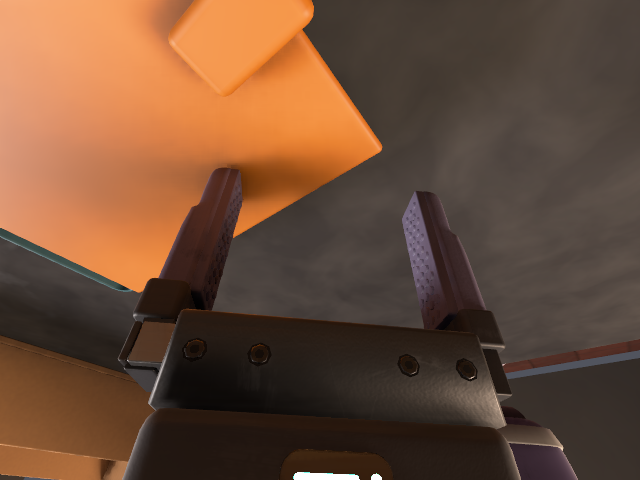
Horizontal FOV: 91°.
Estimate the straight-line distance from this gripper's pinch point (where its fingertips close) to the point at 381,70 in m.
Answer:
0.059

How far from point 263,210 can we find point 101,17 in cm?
7.8

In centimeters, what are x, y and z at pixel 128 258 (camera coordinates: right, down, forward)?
(-10.1, 1.0, 16.6)

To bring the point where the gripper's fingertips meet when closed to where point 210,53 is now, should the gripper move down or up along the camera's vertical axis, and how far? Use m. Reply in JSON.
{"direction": "up", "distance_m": 0.030}

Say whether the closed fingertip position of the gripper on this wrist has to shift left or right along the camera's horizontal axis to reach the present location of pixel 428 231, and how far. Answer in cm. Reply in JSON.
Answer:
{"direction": "right", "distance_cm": 3.5}

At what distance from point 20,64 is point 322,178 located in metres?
0.100

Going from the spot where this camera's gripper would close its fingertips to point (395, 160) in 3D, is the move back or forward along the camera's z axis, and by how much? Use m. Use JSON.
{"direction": "forward", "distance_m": 0.038}

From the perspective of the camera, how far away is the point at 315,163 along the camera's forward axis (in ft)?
0.385

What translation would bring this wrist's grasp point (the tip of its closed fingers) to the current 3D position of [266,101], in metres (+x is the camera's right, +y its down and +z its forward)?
(-0.020, -0.026, -0.029)

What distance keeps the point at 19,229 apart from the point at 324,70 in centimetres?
16.4

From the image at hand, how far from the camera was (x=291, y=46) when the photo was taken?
0.089 metres

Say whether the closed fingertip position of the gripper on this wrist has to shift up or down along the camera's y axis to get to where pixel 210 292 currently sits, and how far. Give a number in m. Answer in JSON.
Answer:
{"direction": "down", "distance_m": 0.034}

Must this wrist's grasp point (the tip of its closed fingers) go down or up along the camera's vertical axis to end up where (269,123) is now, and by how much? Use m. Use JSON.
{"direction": "up", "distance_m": 0.021}

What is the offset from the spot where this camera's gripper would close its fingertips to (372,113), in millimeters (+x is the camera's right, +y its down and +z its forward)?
(22, -42, 19)

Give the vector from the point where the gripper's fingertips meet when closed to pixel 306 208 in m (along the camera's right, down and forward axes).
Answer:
(-0.011, -0.001, 0.066)

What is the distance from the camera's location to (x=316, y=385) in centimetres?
6.2

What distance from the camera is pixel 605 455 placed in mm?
1982

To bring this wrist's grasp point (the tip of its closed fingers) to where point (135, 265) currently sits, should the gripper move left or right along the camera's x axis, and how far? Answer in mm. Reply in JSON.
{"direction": "left", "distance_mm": 103}

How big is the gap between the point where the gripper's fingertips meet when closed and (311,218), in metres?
0.073

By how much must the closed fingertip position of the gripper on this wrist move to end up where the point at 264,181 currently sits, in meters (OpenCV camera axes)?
(-0.025, -0.005, -0.005)
